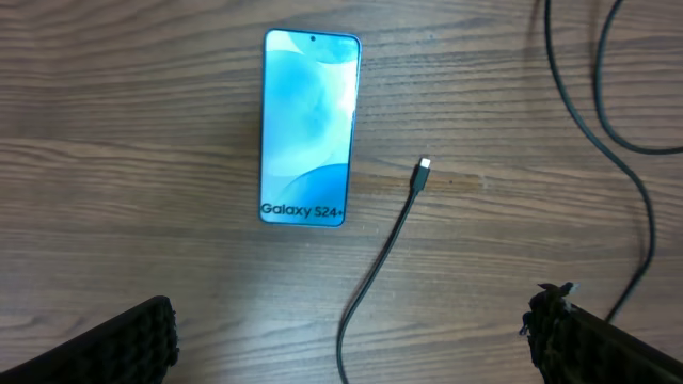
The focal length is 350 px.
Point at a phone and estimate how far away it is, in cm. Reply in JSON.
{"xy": [312, 59], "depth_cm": 26.7}
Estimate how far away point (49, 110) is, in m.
0.271
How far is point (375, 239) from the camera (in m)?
0.319
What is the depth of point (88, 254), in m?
0.302
